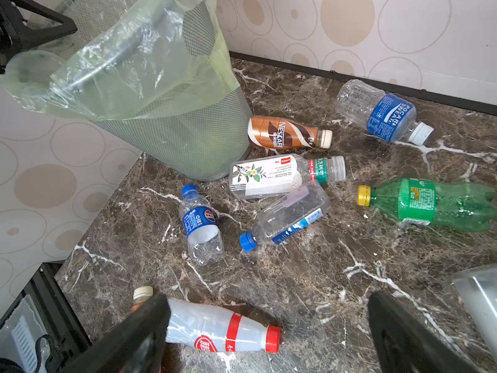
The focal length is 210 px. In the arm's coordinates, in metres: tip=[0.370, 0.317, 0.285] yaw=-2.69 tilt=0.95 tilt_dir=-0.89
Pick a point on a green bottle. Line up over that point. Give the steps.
Green bottle: pixel (416, 201)
Where the gripper would land: (319, 293)
Error right in the picture ≈ 0.145 m
Error up in the picture ≈ 0.104 m
Picture right, in the arm's axes = (cos(yaw), sin(yaw)) = (cos(-2.69), sin(-2.69)) = (-0.900, -0.436)
Picture up, in the arm's axes = (-sin(yaw), cos(yaw)) = (0.436, -0.900)
Move = error right × picture right + error up × picture up = 0.145 × (-0.900, -0.436) + 0.104 × (0.436, -0.900) = (-0.085, -0.157) m
New position = tip + move = (0.370, 0.317) + (-0.085, -0.157) = (0.285, 0.160) m
Length of the move = √((-0.085)² + (-0.157)²) = 0.179 m
Already lined up (within 0.02 m)? 0.179 ≥ 0.02, so no
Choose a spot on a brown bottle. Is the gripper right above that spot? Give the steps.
Brown bottle: pixel (273, 132)
Where the gripper would land: (319, 293)
Error right in the picture ≈ -0.048 m
Error up in the picture ≈ 0.249 m
Picture right, in the arm's axes = (cos(yaw), sin(yaw)) = (cos(-2.69), sin(-2.69)) = (-0.900, -0.436)
Picture up, in the arm's axes = (-sin(yaw), cos(yaw)) = (0.436, -0.900)
Move = error right × picture right + error up × picture up = -0.048 × (-0.900, -0.436) + 0.249 × (0.436, -0.900) = (0.152, -0.203) m
New position = tip + move = (0.370, 0.317) + (0.152, -0.203) = (0.522, 0.114) m
Length of the move = √(0.152² + (-0.203)²) = 0.254 m
Lined up (within 0.02 m)? 0.254 ≥ 0.02, so no
